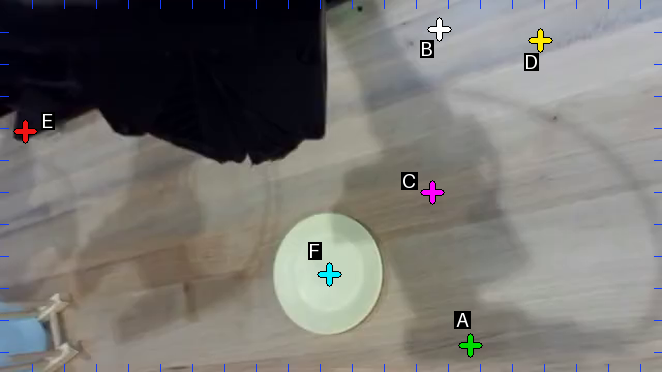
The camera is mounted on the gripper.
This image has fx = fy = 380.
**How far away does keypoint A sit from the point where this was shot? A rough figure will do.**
0.31 meters

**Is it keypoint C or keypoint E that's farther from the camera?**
keypoint E

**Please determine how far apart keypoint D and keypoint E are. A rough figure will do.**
0.74 meters

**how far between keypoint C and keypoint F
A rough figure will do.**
0.13 meters

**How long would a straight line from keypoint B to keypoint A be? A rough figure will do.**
0.31 meters

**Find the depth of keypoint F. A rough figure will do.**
0.37 meters

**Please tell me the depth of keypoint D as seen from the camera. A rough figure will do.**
0.35 meters

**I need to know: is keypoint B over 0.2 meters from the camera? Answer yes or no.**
yes

